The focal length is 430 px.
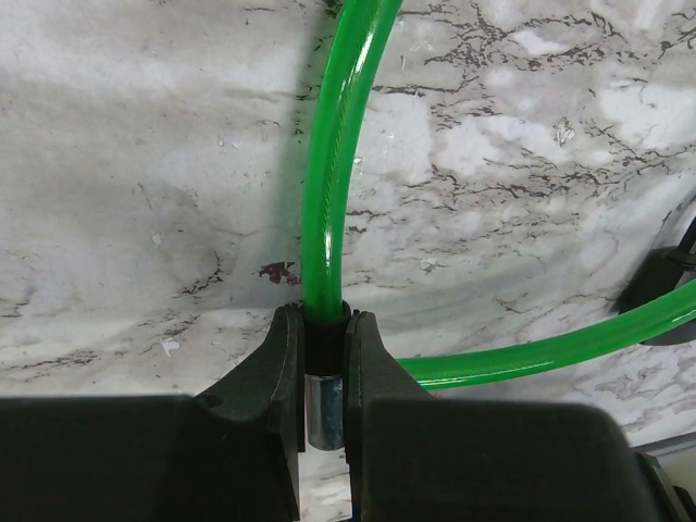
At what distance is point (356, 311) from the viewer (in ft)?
0.46

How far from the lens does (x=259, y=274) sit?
14.6cm

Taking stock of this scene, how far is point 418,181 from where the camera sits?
14.5cm

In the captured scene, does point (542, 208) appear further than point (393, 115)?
Yes

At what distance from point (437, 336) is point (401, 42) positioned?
131 millimetres

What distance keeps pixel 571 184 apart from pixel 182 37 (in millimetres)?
150

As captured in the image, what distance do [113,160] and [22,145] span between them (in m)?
0.02

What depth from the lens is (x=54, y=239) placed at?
11.5cm

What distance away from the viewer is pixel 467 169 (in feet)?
0.49

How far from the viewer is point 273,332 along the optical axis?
0.379 feet

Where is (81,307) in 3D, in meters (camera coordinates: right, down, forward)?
(-0.083, 0.013, 0.130)

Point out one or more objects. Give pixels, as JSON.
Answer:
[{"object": "green cable lock", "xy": [338, 143]}]

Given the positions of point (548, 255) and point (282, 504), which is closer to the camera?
point (282, 504)

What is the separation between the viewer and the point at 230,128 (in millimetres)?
114

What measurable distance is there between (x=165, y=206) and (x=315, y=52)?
5.9 cm

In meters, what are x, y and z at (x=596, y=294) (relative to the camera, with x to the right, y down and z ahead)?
(0.133, 0.015, 0.230)

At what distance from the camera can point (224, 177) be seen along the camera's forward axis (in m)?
0.12

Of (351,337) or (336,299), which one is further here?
(336,299)
